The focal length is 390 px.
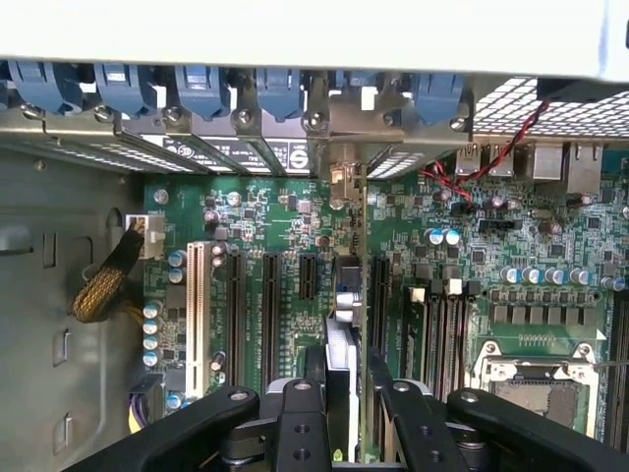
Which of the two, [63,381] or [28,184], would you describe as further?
[63,381]

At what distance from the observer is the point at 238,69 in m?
0.101

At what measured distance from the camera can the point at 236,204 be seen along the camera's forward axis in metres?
0.220

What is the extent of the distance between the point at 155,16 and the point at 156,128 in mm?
49

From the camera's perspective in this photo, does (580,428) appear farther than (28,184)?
Yes

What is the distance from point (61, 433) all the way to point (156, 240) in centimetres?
9.7

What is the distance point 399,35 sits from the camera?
6.8cm

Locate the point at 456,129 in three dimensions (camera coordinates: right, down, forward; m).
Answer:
(0.041, -0.032, 0.109)

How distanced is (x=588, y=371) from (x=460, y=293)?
96mm

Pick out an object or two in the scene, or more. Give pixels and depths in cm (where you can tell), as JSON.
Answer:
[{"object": "green motherboard", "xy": [285, 206], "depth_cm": 22.1}, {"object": "gpu", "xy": [341, 295]}]

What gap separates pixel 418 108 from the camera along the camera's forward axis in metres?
0.099

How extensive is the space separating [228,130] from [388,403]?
87 mm

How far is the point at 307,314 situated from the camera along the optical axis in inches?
8.83

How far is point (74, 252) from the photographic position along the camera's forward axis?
171 mm

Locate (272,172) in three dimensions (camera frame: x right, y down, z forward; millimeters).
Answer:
(-22, -36, 208)

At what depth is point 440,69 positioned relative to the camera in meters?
0.069

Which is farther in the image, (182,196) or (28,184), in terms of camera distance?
(182,196)

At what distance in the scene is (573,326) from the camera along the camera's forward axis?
224 mm
